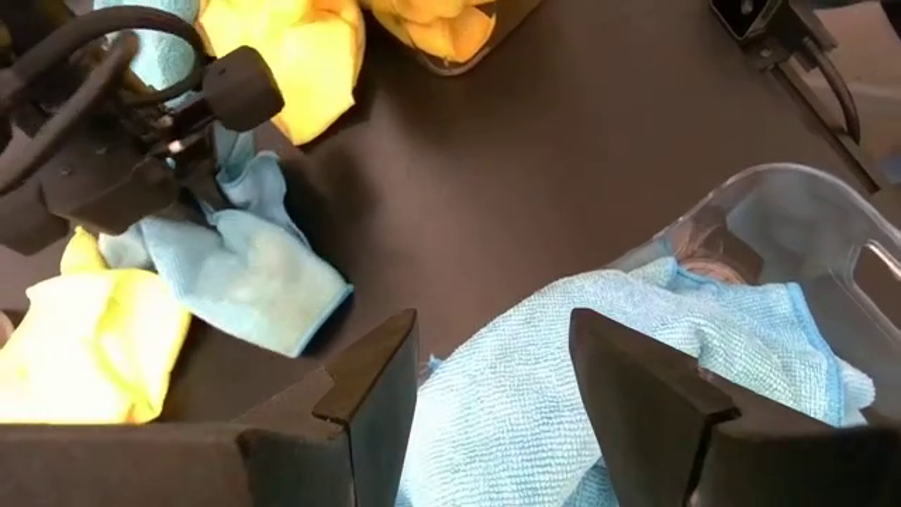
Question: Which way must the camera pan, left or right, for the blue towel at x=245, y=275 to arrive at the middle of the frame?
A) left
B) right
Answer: A) left

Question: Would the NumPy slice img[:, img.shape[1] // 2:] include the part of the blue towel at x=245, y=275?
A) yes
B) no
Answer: B) no

